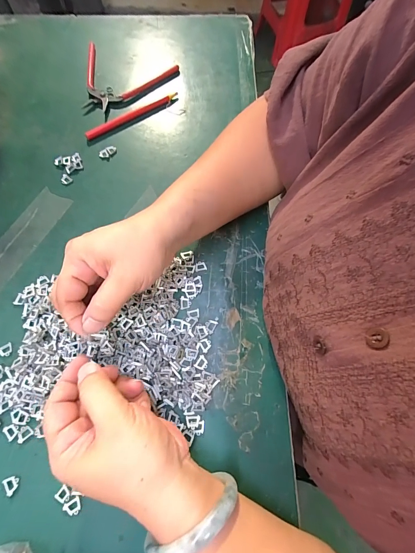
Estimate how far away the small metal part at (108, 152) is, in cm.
36.5
